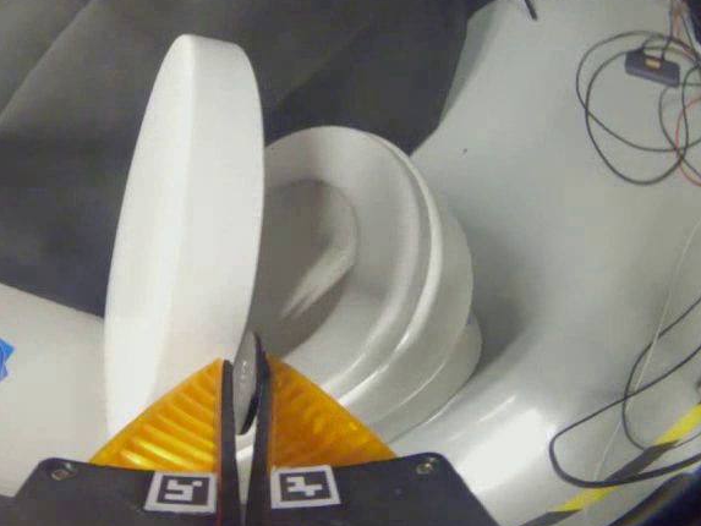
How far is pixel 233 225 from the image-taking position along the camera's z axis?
0.131 m

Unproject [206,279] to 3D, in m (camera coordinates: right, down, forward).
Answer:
(-0.048, 0.007, 0.129)

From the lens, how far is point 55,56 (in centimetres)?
40.6

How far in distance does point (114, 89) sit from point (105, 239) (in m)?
0.343

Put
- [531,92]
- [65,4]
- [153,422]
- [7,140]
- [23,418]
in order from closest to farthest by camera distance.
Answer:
[153,422] → [23,418] → [65,4] → [7,140] → [531,92]

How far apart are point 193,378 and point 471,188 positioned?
2.048 ft

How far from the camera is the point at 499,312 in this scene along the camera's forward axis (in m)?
0.547

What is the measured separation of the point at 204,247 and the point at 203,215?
0.013 m

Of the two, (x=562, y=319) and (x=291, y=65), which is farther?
(x=291, y=65)

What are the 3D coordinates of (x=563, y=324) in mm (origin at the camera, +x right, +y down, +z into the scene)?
(287, 100, 475)

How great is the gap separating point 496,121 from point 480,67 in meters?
0.176

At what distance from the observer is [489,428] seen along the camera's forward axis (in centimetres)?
45.2

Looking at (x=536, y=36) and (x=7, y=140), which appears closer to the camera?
(x=7, y=140)

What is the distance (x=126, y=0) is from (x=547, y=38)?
0.792 metres

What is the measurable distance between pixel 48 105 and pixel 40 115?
0.080 ft

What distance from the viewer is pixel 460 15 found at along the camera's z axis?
656mm

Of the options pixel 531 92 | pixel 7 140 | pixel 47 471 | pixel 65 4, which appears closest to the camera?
pixel 47 471

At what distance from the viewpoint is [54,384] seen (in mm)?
375

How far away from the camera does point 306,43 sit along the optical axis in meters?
0.562

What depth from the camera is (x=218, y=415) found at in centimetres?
10.3

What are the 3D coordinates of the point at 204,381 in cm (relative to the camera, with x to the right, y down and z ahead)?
(-4.5, 4.6, 12.1)

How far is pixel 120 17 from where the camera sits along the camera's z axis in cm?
41.2
